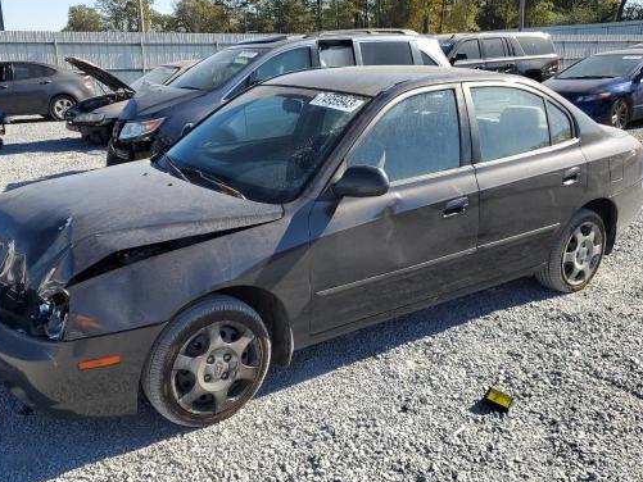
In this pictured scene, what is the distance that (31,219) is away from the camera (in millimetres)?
3245

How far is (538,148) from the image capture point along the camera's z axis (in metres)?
4.54

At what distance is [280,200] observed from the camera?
3411mm

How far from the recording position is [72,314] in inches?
108

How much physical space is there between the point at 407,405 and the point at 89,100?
10341mm

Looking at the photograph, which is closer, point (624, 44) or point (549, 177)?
point (549, 177)

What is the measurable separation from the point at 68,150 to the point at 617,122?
991cm

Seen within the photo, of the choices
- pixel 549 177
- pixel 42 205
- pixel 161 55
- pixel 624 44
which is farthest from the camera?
pixel 624 44

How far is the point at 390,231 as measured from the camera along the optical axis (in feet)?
11.9

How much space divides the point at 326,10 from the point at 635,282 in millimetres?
49150

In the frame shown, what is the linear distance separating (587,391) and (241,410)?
1.86 meters

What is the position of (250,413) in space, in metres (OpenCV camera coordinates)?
(-0.36, 0.88, 3.36)

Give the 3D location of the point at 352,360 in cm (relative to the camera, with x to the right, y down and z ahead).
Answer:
(18, 71, 392)

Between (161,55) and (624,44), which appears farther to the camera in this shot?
(624,44)

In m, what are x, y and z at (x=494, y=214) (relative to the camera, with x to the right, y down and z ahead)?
(1.07, -0.16, 4.16)

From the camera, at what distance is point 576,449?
10.2 ft

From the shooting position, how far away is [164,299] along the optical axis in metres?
2.89

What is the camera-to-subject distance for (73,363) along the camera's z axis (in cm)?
274

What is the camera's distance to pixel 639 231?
6590 millimetres

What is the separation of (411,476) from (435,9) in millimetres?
43903

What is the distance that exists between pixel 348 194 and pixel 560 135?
207cm

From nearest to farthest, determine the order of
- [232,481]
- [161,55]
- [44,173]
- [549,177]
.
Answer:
[232,481]
[549,177]
[44,173]
[161,55]

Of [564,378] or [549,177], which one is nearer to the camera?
[564,378]
